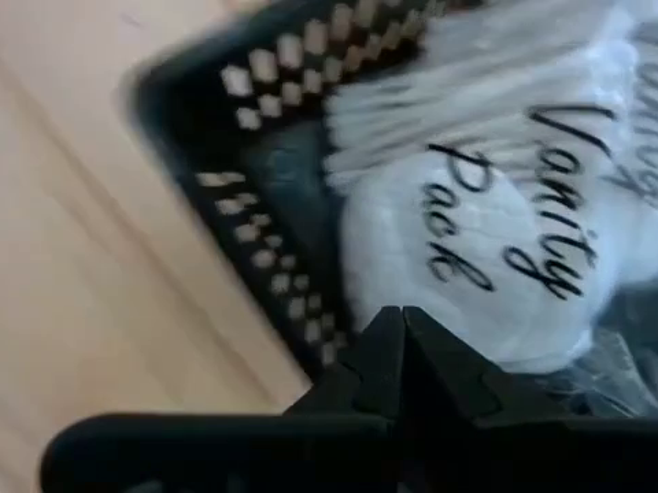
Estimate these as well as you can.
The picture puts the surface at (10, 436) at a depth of 5 in.
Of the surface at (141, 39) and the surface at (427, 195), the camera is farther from the surface at (141, 39).
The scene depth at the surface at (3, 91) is 5 in.
